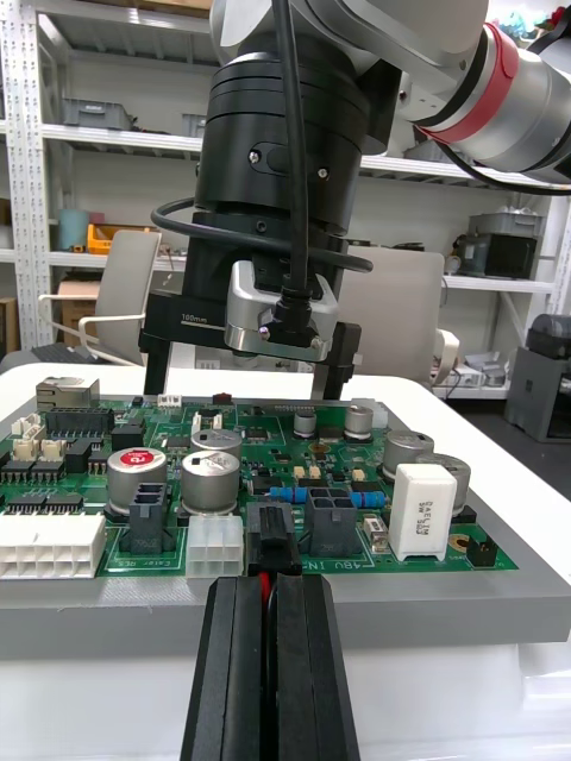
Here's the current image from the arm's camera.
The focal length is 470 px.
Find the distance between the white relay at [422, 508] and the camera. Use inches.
That's 5.1 in.

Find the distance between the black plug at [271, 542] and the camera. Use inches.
That's 4.4 in.

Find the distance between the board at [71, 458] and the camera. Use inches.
That's 6.7 in.

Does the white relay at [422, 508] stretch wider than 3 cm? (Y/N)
N

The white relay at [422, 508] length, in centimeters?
It measures roughly 2.6 cm.

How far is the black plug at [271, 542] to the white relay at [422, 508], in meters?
That's roughly 0.046 m.

